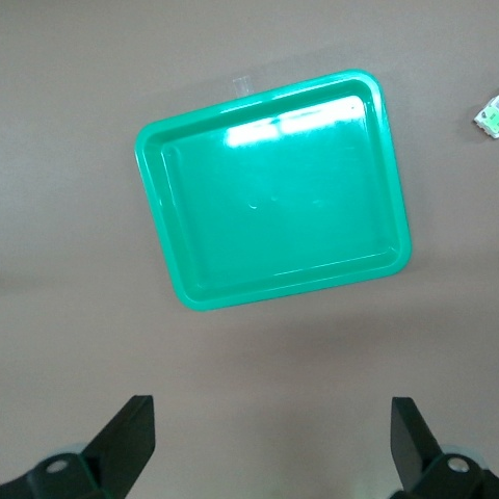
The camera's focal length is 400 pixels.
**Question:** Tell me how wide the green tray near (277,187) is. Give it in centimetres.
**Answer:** Approximately 33.4 centimetres.

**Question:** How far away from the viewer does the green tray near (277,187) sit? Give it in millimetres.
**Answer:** About 560 millimetres from the camera.

